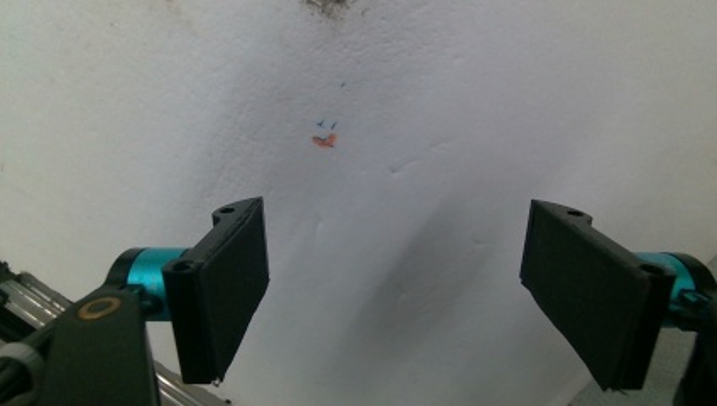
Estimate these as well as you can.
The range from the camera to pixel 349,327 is 16.1 cm.
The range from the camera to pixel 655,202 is 13.6 cm.
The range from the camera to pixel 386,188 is 14.6 cm.
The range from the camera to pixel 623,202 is 13.7 cm.
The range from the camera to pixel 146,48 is 14.5 cm.
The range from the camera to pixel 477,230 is 14.5 cm.
